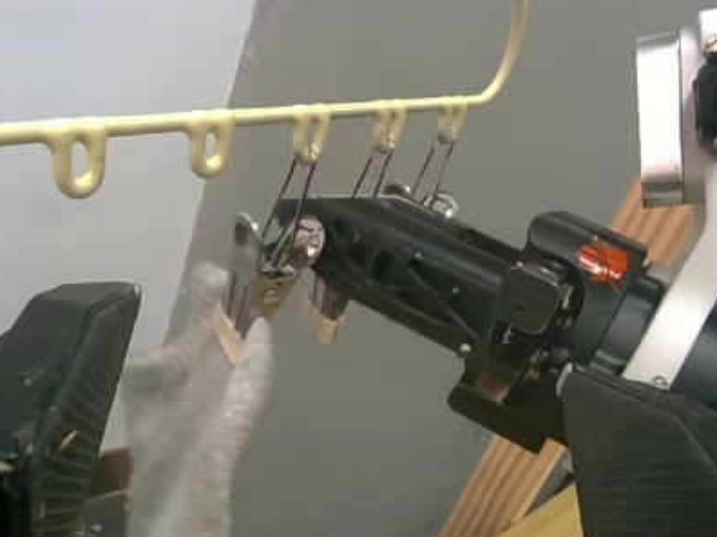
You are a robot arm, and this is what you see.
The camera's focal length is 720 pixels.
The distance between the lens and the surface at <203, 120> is 7.1 inches.
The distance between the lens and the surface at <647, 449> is 3.3 inches.
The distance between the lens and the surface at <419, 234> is 7.7 inches.
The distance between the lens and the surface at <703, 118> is 6.8 inches.
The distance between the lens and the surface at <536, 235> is 7.3 inches.
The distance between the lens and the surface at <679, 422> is 3.2 inches.
